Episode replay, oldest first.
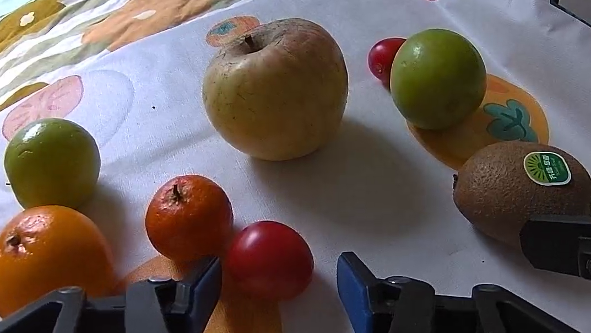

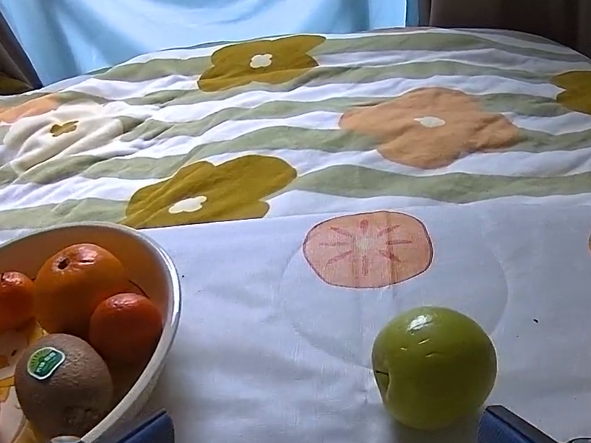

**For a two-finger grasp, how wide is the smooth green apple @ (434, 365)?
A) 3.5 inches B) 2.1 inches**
B

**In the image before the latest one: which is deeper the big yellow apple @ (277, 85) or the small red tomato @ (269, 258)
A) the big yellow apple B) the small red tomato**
A

